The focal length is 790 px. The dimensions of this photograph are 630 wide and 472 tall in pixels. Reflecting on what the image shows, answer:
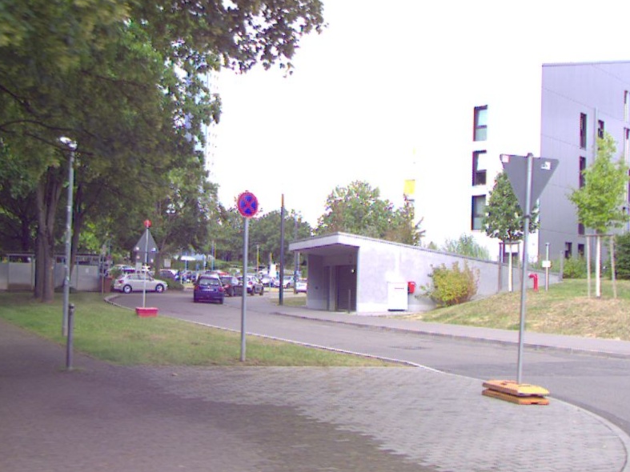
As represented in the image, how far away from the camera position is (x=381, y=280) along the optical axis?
3397 cm

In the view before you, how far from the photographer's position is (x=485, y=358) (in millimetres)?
15648

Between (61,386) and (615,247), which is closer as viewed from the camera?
(61,386)

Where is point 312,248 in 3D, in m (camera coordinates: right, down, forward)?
(-0.21, 0.62, 40.17)

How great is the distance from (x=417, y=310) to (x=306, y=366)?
1707cm

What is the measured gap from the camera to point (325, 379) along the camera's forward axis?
10825mm

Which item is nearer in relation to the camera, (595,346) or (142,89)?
(142,89)

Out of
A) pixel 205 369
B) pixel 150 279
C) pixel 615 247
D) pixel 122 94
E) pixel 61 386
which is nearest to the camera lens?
pixel 61 386

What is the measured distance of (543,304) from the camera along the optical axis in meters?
25.0

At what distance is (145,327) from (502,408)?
11.2 m

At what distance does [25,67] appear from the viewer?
301 inches

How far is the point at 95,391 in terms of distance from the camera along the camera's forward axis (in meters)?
8.87

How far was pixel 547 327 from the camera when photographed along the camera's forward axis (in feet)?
73.3

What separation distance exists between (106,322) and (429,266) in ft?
60.1

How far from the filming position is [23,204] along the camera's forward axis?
159 feet

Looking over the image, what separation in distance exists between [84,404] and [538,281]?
2706cm

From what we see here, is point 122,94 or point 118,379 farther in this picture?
point 122,94

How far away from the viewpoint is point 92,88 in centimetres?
1028

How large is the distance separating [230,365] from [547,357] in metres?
7.31

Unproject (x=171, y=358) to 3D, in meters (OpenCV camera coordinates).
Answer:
(-2.20, 1.80, 11.80)

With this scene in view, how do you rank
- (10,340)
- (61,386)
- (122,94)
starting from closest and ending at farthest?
(61,386)
(122,94)
(10,340)

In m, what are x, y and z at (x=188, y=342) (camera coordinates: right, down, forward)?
(-2.51, 2.03, 15.36)

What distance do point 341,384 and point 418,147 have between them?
47005 millimetres
